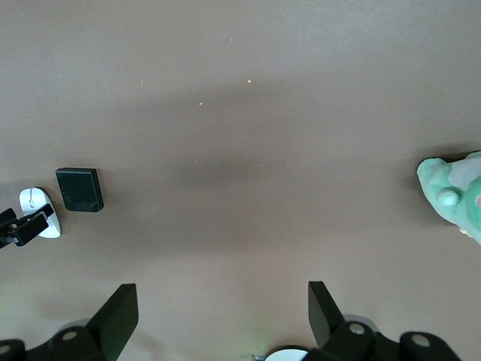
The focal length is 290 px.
### Tell me the sideways distance I'd have to cover to line up with the plush toy. (in cm) Roughly is fine.
The lateral move that lines the hand up with the plush toy is 28 centimeters right.

### If I'm looking through this camera, how far away is the plush toy, in cm? Roughly is fine.
From the viewpoint of this photo, the plush toy is 37 centimeters away.

